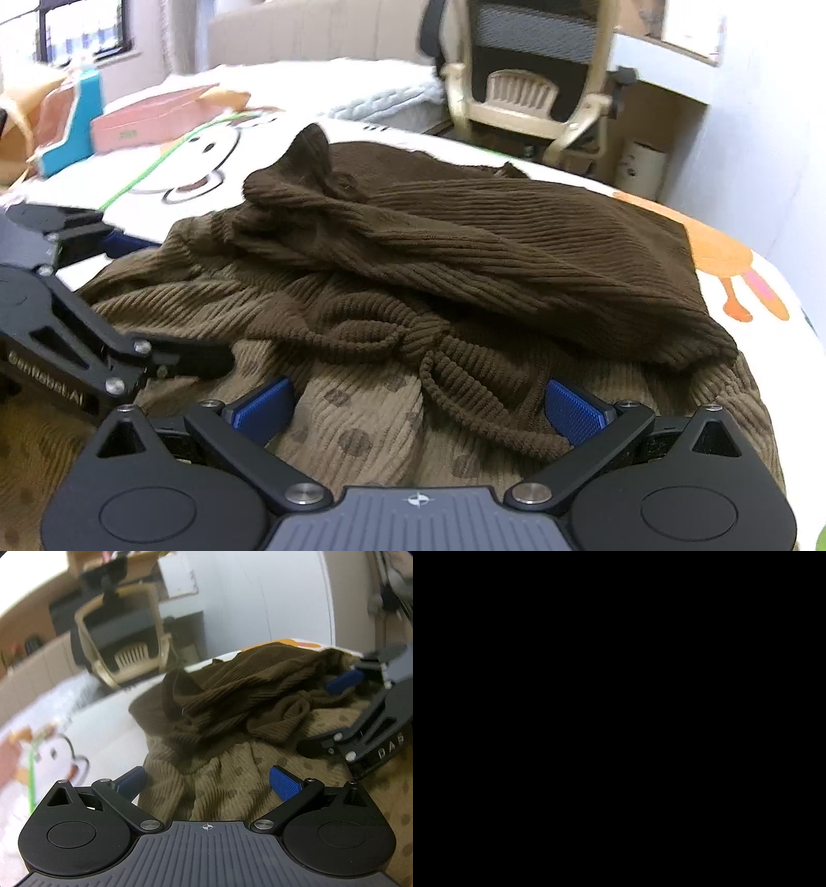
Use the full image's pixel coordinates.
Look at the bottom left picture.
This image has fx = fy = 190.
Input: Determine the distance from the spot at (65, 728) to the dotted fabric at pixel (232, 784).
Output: 0.341 m
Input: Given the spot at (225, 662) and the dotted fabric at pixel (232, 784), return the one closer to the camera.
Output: the dotted fabric at pixel (232, 784)
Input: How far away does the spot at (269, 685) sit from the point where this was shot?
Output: 0.186 m
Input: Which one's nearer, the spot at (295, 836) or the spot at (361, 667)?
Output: the spot at (295, 836)
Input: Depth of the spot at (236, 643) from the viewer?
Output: 1.201 m
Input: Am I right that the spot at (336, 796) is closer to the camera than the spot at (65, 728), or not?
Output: yes
